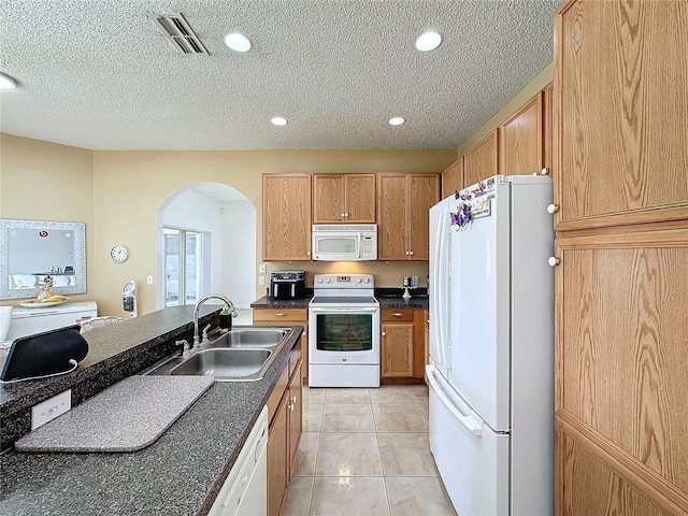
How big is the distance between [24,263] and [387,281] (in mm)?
4288

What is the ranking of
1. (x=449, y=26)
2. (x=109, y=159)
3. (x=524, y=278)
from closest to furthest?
(x=524, y=278) → (x=449, y=26) → (x=109, y=159)

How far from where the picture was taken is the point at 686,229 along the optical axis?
78 centimetres

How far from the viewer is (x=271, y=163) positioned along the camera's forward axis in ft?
13.4

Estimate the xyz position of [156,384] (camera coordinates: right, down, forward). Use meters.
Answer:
(-0.74, 0.50, 1.25)

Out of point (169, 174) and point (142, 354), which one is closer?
point (142, 354)

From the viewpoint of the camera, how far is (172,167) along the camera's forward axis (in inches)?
161

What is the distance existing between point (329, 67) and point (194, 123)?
5.70 ft

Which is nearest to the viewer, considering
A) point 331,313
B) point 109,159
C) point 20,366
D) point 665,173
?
point 665,173

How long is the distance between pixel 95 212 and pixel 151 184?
31.8 inches

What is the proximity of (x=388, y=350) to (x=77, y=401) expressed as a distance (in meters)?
2.81

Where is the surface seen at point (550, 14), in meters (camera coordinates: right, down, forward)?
(1.15, -1.35, 1.76)

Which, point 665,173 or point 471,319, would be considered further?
point 471,319

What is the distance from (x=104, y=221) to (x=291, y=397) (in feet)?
12.5

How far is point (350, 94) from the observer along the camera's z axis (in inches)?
104

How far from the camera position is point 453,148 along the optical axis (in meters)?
4.02

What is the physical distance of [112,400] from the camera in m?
1.11

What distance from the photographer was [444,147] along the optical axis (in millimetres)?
3998

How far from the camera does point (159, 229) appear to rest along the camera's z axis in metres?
4.19

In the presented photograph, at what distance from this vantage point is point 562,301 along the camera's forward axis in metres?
1.22

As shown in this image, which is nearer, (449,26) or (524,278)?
(524,278)

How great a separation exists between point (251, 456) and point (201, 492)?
1.24ft

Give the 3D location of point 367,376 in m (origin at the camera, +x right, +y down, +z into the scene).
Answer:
(0.25, 1.28, 3.42)
